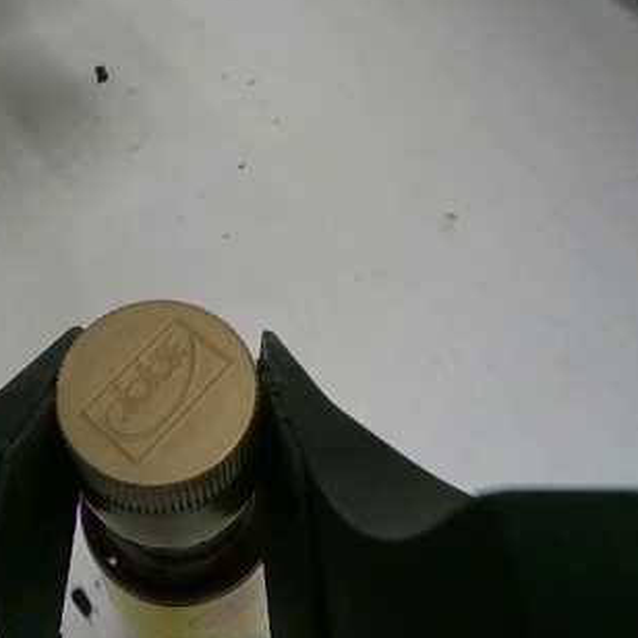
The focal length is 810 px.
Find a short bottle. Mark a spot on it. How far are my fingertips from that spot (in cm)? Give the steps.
Where the fingertips would meet: pixel (171, 351), depth ~ 14.9 cm
Short bottle: pixel (156, 382), depth ~ 10.9 cm
Ahead = object depth - fingertip depth = 10.9 - 14.9 = -4.0 cm
Right of the fingertips ~ 0.0 cm
Down from the fingertips ~ 0.0 cm
Straight-line distance = sqrt(ahead**2 + right**2 + down**2) = sqrt((-4.0)**2 + 0.0**2 + 0.0**2) = 4.0 cm
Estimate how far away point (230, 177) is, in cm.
35.7
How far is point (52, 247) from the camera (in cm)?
33.7
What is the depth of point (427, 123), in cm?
37.4
